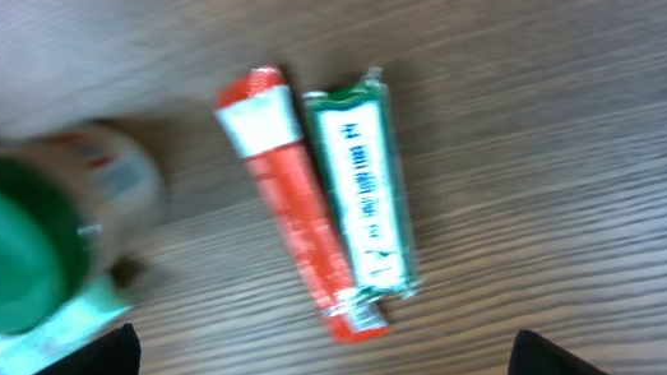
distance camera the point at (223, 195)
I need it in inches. 8.5 in
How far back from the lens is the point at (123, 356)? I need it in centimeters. 8.6 cm
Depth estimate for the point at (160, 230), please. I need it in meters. 0.226 m
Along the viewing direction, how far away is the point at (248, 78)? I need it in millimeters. 191 mm
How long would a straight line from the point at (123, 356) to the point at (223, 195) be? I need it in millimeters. 133 mm
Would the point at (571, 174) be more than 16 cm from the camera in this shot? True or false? True
